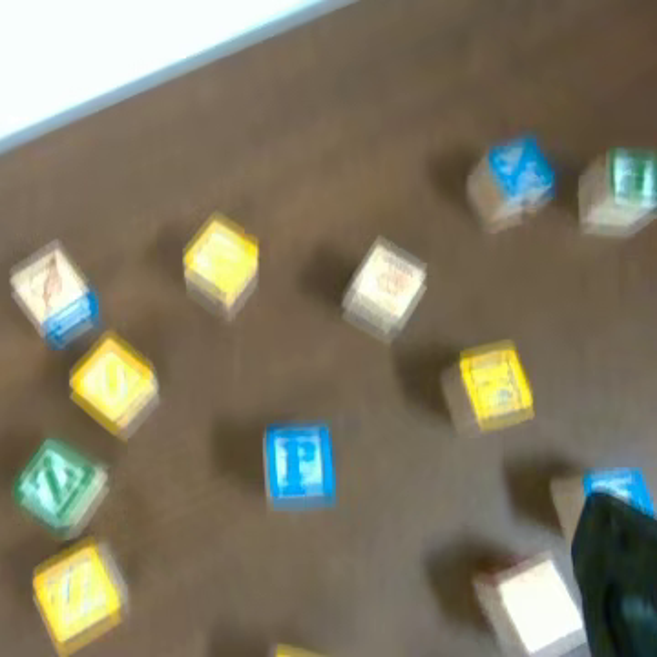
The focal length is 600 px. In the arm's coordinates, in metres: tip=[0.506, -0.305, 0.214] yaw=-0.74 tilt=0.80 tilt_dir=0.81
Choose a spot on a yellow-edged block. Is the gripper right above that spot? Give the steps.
Yellow-edged block: at (81, 594)
Spot straight below the gripper: (233, 541)
Gap right in the picture ≈ -0.069 m
Gap up in the picture ≈ -0.024 m
Picture right, in the arm's axes = (cos(yaw), sin(yaw)) = (cos(-0.74), sin(-0.74)) = (0.738, -0.674)
Picture up, in the arm's axes = (-sin(yaw), cos(yaw)) = (0.674, 0.738)
Move = gap right * picture right + gap up * picture up = -0.069 * (0.738, -0.674) + (-0.024) * (0.674, 0.738) = (-0.067, 0.029) m
New position = tip + move = (0.506, -0.305) + (-0.067, 0.029) = (0.439, -0.276) m
Length of the move = sqrt((-0.067)^2 + 0.029^2) = 0.073 m
Lined up (within 0.02 m)? 0.073 >= 0.02, so no
